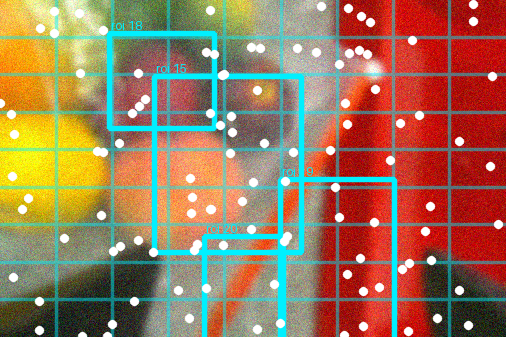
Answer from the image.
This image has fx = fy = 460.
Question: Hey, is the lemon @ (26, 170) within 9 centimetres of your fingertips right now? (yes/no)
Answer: No

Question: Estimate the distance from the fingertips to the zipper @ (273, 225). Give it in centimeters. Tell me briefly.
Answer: The fingertips are 13.5 centimetres from the zipper @ (273, 225).

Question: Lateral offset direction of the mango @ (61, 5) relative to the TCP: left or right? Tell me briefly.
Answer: Left, that's it.

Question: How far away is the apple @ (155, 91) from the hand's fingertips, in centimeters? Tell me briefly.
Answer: It measures 13.3 centimetres.

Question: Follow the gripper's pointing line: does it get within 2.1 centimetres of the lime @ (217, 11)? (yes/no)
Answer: No

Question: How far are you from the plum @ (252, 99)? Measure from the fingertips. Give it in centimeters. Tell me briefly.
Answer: Estimated at 16.0 centimetres.

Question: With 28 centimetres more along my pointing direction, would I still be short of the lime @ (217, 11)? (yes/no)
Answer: No

